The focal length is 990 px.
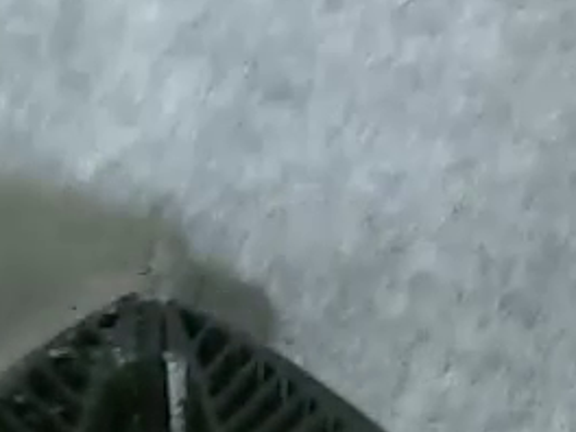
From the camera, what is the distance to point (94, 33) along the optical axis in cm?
16.4

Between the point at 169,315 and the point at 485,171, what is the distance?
78mm

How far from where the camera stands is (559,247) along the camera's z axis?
7.18 inches

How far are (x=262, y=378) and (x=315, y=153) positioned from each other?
0.211 feet

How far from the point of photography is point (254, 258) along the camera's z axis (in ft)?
0.546

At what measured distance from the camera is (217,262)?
16.5 centimetres

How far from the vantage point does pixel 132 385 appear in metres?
0.118

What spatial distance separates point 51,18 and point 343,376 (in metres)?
0.077

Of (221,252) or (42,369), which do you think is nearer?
(42,369)

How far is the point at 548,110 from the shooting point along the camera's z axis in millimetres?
186

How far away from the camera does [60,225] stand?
15.8cm

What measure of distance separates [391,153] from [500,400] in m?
0.047

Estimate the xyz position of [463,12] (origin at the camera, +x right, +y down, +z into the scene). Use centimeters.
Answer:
(3.2, -3.8, 18.5)

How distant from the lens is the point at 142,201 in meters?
0.162

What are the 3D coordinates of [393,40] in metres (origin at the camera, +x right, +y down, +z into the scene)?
(0.019, -0.032, 0.180)

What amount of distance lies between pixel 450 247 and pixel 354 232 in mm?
18

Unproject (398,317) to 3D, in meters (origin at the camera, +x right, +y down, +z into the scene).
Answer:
(0.019, 0.017, 0.172)

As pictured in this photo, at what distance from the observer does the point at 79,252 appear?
6.22 inches

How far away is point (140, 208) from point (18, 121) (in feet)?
0.080

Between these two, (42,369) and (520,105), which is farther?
(520,105)

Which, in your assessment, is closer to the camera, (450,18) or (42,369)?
(42,369)
